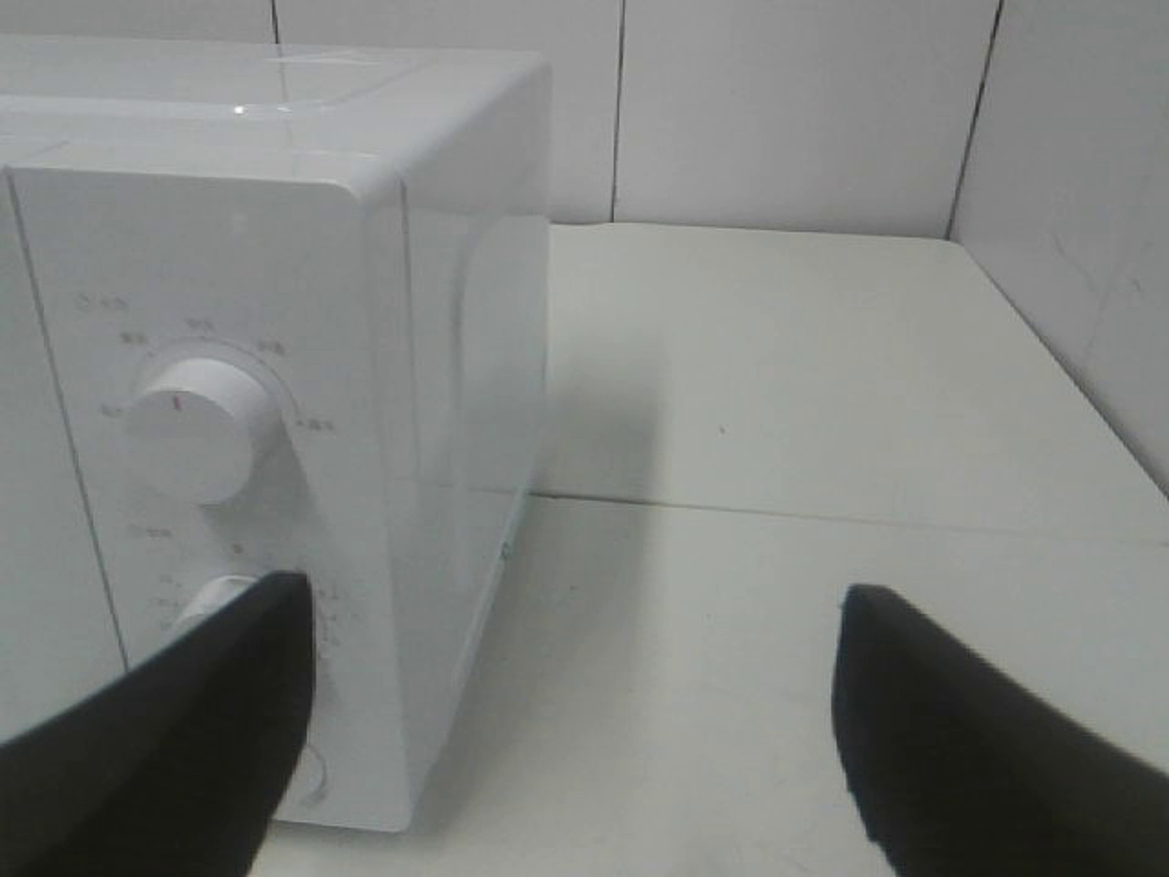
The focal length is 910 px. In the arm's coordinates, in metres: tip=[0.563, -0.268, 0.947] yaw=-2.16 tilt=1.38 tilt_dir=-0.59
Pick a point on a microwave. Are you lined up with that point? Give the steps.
Microwave: at (274, 251)
Where the gripper would land if lowered vertically: below the image
Error right in the image ≈ -0.077 m
Error up in the image ≈ 0.136 m
Image right, in the arm's axes = (cos(yaw), sin(yaw)) = (cos(-2.16), sin(-2.16)) = (-0.556, -0.831)
Image up, in the arm's axes = (-sin(yaw), cos(yaw)) = (0.831, -0.556)
Move = error right * image right + error up * image up = -0.077 * (-0.556, -0.831) + 0.136 * (0.831, -0.556) = (0.156, -0.012) m
New position = tip + move = (0.563, -0.268) + (0.156, -0.012) = (0.719, -0.280) m
Distance to move = sqrt(0.156^2 + (-0.012)^2) = 0.156 m
Lined up (within 0.02 m)? 0.156 >= 0.02, so no
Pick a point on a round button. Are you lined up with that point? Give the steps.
Round button: at (205, 421)
Where the gripper would land if lowered vertically: below the image
Error right in the image ≈ -0.097 m
Error up in the image ≈ 0.120 m
Image right, in the arm's axes = (cos(yaw), sin(yaw)) = (cos(-2.16), sin(-2.16)) = (-0.556, -0.831)
Image up, in the arm's axes = (-sin(yaw), cos(yaw)) = (0.831, -0.556)
Move = error right * image right + error up * image up = -0.097 * (-0.556, -0.831) + 0.120 * (0.831, -0.556) = (0.154, 0.014) m
New position = tip + move = (0.563, -0.268) + (0.154, 0.014) = (0.717, -0.254) m
Distance to move = sqrt(0.154^2 + 0.014^2) = 0.155 m
Lined up (within 0.02 m)? 0.155 >= 0.02, so no
